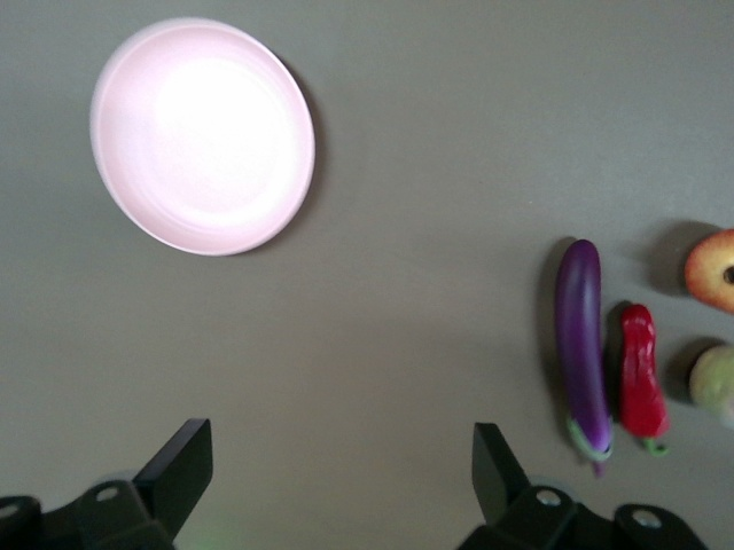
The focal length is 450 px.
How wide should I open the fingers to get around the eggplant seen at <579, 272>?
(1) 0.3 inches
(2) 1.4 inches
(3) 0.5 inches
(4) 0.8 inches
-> (2) 1.4 inches
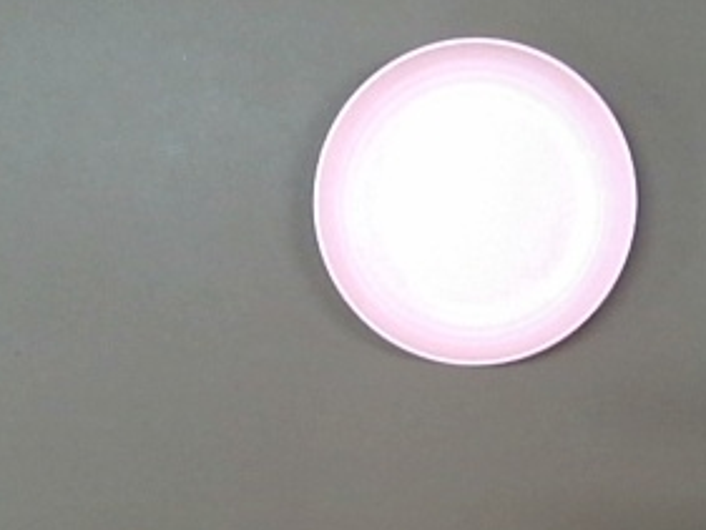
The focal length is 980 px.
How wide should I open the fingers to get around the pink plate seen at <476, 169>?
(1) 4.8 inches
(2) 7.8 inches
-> (2) 7.8 inches
